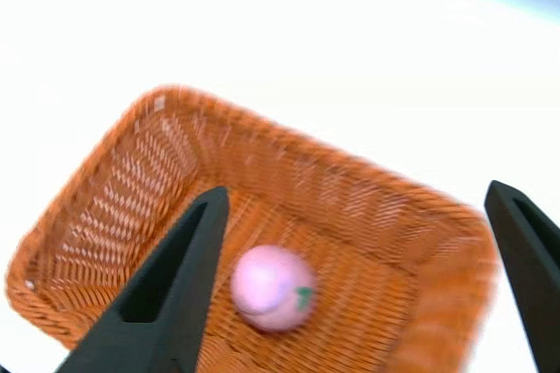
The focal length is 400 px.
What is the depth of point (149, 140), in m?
0.314
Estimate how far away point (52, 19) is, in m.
0.469
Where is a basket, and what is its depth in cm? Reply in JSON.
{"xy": [360, 370], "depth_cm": 28.8}
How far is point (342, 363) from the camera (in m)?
0.291
